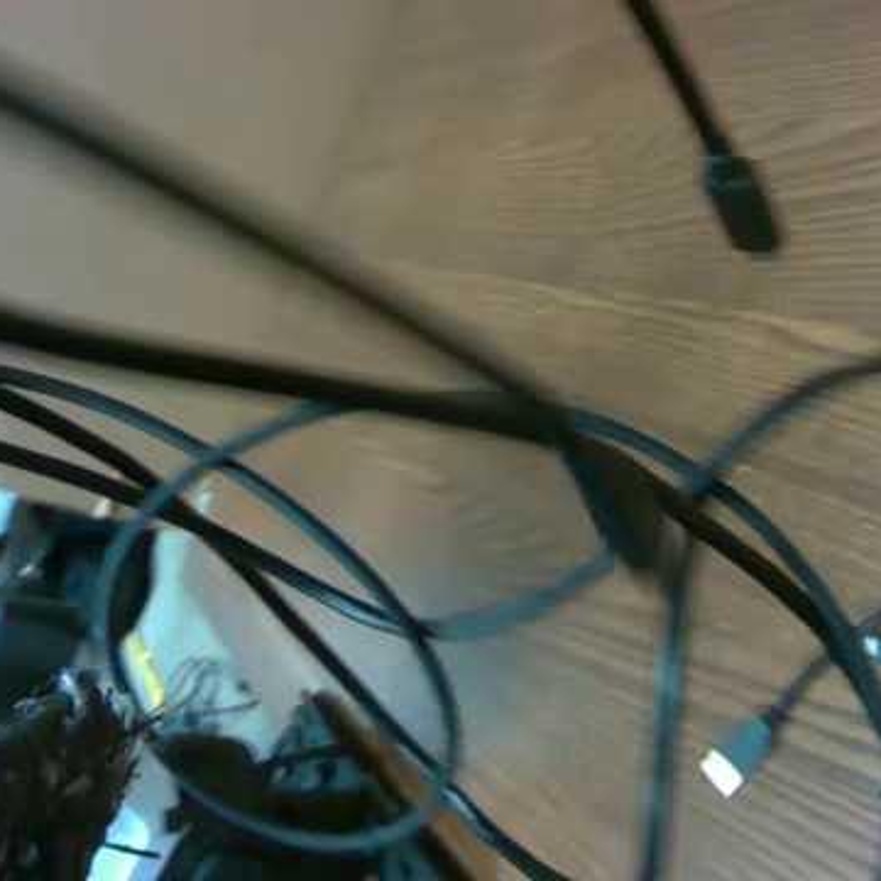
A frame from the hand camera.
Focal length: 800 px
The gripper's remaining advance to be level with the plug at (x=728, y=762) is 21 centimeters.
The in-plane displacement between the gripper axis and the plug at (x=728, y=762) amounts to 9 centimeters right and 22 centimeters down.
